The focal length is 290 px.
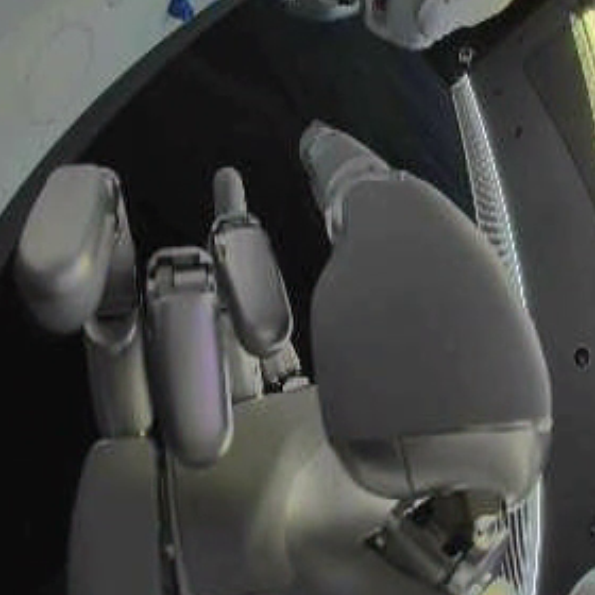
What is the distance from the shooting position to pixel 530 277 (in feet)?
4.261

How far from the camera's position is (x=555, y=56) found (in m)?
1.278

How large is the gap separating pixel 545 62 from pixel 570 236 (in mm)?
1290

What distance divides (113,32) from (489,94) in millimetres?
2859

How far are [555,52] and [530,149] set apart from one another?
784mm

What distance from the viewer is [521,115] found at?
61.30 inches

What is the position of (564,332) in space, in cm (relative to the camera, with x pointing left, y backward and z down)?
(-128.9, -105.4, 21.3)

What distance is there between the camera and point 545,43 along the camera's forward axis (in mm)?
1376

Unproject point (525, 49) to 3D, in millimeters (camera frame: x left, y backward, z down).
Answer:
(-1984, -1566, -1590)

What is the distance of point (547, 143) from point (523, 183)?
0.285 metres

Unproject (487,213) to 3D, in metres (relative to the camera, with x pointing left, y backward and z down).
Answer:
(-1.258, -1.609, -0.395)

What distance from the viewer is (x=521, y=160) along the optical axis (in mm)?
1507

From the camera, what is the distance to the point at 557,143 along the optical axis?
4.081 ft

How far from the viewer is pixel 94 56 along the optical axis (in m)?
0.151

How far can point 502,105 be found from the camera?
1.758 m

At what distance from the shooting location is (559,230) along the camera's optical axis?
117.2cm
